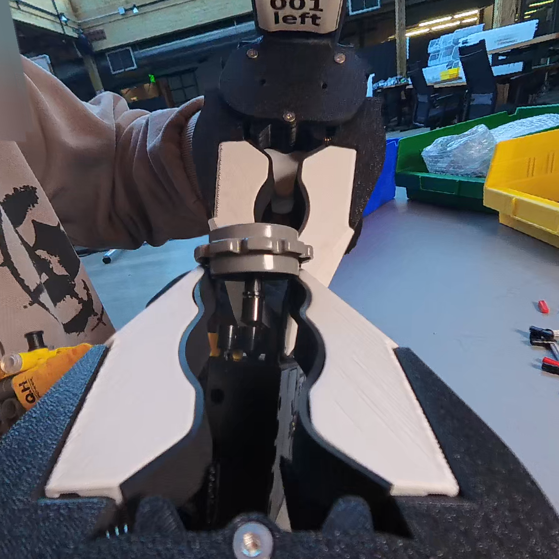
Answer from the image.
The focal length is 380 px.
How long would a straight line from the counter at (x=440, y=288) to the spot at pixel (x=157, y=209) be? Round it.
around 0.29 m
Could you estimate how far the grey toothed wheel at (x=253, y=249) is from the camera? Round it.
around 0.11 m
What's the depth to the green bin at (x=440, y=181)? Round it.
around 0.60 m
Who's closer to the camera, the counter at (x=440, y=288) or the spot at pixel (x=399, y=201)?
the counter at (x=440, y=288)
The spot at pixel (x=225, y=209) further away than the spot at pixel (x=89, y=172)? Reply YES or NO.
NO
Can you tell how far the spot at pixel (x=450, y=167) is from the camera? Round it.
around 0.60 m
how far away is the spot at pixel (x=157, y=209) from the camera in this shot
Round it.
around 0.35 m
